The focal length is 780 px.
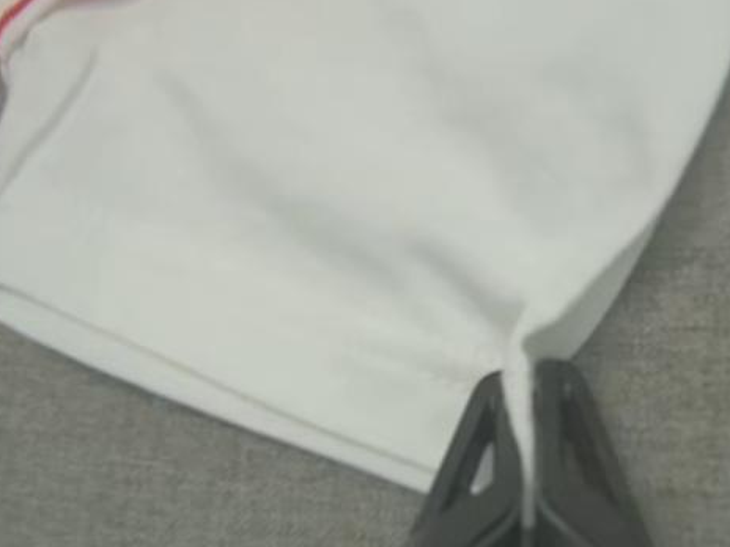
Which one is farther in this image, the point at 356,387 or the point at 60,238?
the point at 60,238

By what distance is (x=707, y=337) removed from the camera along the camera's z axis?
87 millimetres

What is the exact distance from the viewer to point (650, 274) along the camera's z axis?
9.4 cm

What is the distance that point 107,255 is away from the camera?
14.1 centimetres

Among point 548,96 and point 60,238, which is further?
point 60,238

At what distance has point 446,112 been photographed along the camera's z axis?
0.388 ft

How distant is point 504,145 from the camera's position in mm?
112

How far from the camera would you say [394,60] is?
4.97 inches

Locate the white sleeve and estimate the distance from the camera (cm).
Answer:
(392, 162), 11.9 cm

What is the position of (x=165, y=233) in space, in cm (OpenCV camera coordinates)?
(-3.2, -0.6, 13.8)

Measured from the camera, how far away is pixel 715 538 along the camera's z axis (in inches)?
3.14

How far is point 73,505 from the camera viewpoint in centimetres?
13.2

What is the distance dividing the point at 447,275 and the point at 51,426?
74 millimetres

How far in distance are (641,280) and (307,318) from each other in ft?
0.17

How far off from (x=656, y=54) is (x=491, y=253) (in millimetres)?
37

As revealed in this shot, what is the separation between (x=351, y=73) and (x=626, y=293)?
2.34 inches

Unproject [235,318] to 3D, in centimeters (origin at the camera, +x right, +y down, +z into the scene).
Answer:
(-2.0, 0.7, 12.6)
